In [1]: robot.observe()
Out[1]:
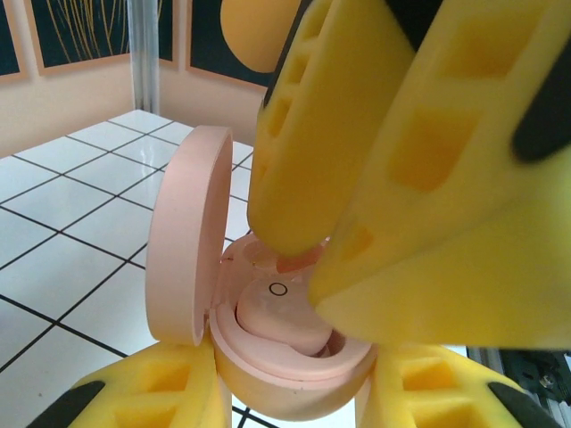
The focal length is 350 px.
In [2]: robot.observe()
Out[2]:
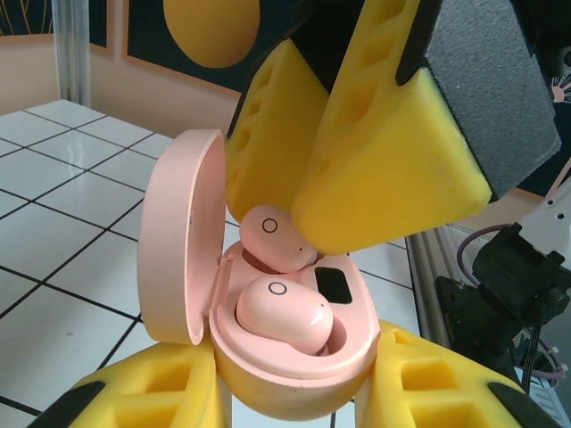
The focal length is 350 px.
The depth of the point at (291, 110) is 0.11 m.
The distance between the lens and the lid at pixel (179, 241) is 0.06 m.
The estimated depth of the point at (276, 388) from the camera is 0.07 m.
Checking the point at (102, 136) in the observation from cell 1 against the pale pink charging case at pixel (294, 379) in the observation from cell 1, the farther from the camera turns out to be the point at (102, 136) in the observation from cell 1.
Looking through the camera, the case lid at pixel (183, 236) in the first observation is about 0.06 m away.
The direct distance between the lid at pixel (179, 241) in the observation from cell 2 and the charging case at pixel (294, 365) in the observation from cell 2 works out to 0.03 m.
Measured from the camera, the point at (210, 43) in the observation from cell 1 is 0.72 m away.
